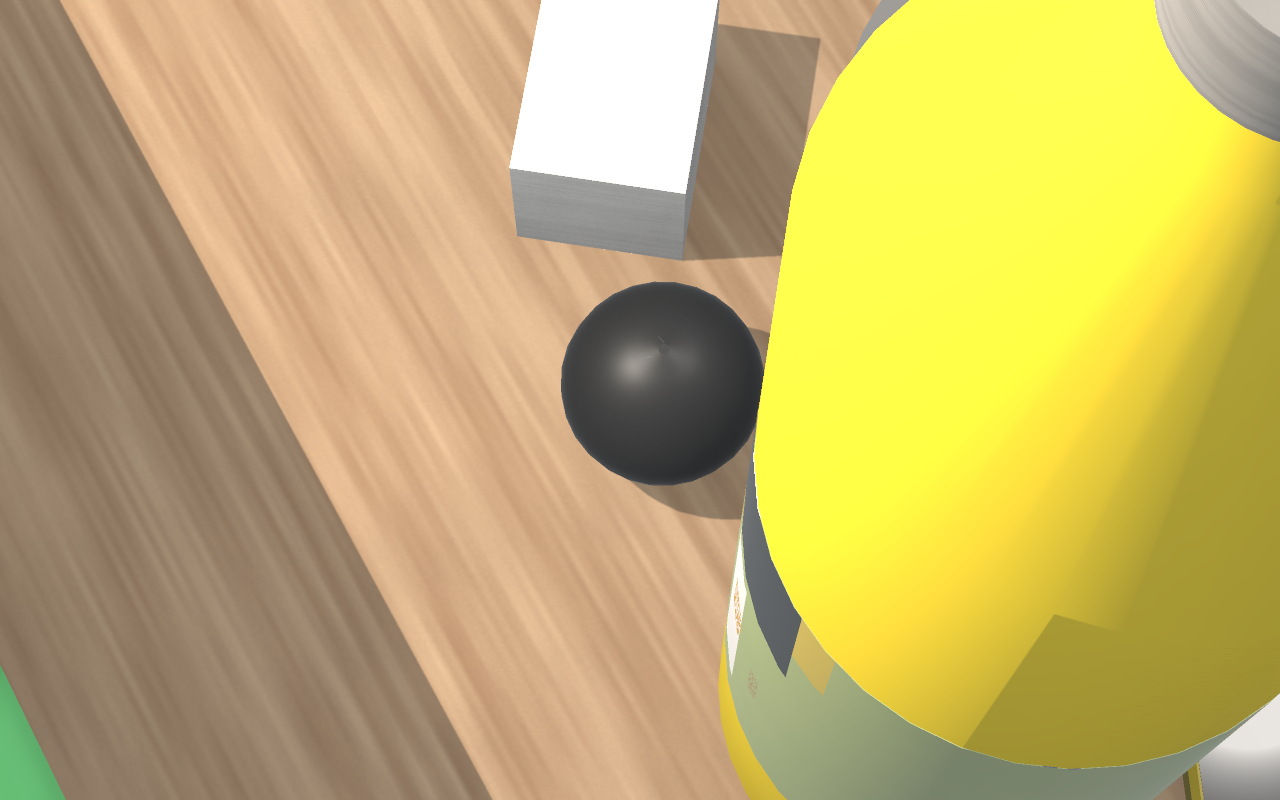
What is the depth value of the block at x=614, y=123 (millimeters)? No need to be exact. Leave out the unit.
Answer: 498
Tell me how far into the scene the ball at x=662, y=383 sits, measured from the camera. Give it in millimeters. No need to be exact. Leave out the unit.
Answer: 475
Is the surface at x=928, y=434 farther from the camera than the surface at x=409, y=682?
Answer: No
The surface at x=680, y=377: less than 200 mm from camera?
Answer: No
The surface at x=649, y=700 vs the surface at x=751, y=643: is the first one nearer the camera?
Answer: No
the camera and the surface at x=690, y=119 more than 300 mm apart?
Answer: Yes
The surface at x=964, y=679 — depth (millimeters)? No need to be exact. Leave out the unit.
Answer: 305
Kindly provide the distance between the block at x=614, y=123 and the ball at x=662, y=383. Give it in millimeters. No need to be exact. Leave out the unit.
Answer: 59
